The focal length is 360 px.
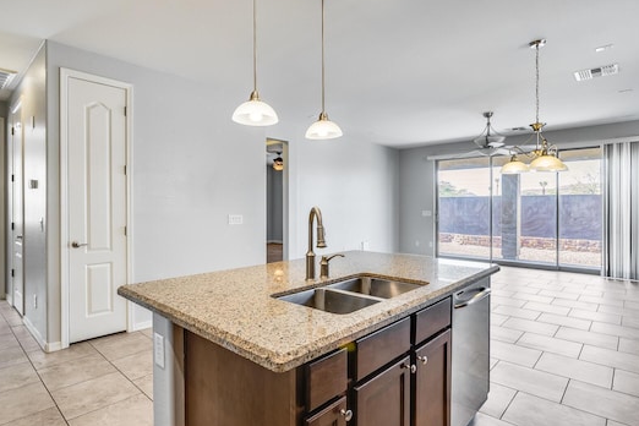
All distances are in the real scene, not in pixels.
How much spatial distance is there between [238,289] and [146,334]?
242 centimetres

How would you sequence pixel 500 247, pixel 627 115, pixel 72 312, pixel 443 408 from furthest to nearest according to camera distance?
pixel 500 247 > pixel 627 115 > pixel 72 312 > pixel 443 408

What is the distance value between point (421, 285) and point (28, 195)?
3.89 meters

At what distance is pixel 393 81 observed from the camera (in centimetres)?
422

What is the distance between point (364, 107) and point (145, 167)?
124 inches

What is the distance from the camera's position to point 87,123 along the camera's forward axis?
3.20 meters

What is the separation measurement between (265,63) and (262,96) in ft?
3.29

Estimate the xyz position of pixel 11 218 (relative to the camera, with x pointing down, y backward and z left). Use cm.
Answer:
(7, -428, 388)

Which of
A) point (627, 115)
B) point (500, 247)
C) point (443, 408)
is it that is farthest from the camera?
point (500, 247)

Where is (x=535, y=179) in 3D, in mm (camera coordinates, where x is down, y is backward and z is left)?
(-662, -7455, -4201)

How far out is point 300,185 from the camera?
611 centimetres

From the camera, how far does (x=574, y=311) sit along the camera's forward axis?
4593mm

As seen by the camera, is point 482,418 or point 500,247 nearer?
point 482,418

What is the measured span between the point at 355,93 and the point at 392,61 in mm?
1047

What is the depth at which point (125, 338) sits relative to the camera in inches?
133

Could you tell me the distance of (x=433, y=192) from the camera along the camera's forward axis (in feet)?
28.2

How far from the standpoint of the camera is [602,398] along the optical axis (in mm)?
2614

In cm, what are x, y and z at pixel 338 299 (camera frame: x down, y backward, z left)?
(43, -184, -9)

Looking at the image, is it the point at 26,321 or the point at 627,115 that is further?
the point at 627,115

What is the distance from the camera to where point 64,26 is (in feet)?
8.96

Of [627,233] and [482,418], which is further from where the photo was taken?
[627,233]

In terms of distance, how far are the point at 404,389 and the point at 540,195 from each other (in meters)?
7.19

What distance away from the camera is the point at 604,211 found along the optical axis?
6711 millimetres
